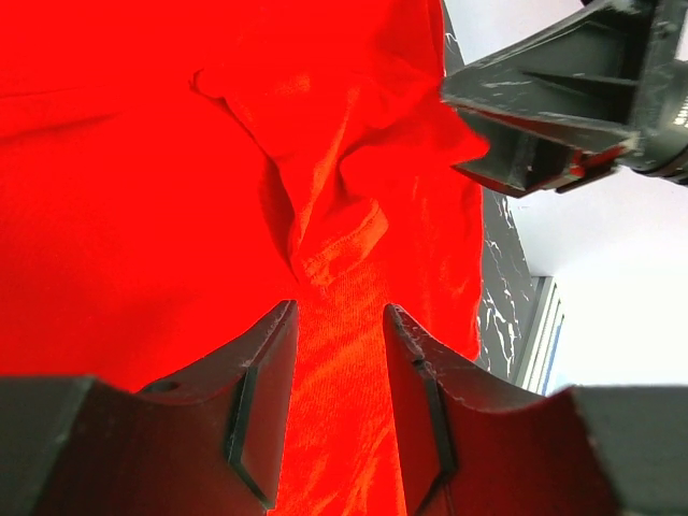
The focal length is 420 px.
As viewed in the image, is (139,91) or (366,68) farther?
(366,68)

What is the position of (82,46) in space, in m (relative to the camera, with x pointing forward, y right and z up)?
(0.137, -0.087, 0.071)

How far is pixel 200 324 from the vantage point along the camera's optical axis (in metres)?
0.169

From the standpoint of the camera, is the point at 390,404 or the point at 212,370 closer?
the point at 212,370

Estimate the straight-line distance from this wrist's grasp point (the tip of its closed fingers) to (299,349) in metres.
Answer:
0.068

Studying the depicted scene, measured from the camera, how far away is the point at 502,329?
1.394ft

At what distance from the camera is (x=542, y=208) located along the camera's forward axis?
51.7 centimetres

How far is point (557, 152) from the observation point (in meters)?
0.231

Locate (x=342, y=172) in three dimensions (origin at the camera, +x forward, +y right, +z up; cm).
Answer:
(22.9, -0.2, 4.9)

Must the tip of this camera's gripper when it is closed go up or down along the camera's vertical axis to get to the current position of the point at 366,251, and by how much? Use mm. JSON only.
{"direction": "up", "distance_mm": 26}

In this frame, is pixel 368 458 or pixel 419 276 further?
pixel 419 276

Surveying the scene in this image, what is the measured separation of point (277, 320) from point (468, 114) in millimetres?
188

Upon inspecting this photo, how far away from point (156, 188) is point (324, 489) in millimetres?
167

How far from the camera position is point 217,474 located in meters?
0.063

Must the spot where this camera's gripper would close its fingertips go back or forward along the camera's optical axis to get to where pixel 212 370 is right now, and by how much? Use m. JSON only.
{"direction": "back", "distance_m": 0.064}

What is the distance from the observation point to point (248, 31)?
18.9 cm

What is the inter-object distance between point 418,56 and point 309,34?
9.1 cm

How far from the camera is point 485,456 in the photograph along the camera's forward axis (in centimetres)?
5.2

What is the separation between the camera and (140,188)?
0.152 m

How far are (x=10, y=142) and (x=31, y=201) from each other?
0.058 feet

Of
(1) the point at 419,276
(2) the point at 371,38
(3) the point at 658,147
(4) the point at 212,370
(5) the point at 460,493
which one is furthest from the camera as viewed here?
(1) the point at 419,276

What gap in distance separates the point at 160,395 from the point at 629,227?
55.7cm

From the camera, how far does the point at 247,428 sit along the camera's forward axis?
0.077 meters

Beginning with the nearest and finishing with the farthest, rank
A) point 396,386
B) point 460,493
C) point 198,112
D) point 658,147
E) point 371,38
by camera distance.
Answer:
1. point 460,493
2. point 396,386
3. point 198,112
4. point 658,147
5. point 371,38

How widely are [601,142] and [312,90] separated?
0.136m

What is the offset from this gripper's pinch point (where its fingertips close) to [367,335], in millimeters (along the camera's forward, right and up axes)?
(101, 15, -25)

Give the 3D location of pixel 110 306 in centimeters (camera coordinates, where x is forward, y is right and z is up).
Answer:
(14.3, -8.1, -1.5)
